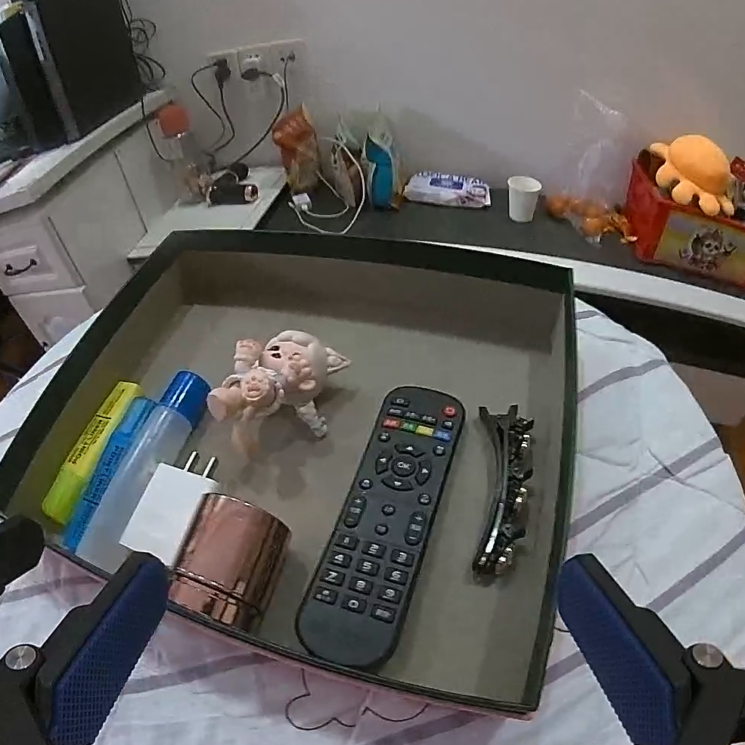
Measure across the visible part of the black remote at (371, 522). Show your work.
Real size ≈ 4.2 cm
Opposite edges: (340, 512), (428, 540)
Size in pixels = √((428 - 340)² + (540 - 512)²) = 92 px
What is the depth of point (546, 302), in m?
0.263
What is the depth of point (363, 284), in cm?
29.7
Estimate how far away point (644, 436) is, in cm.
23.9
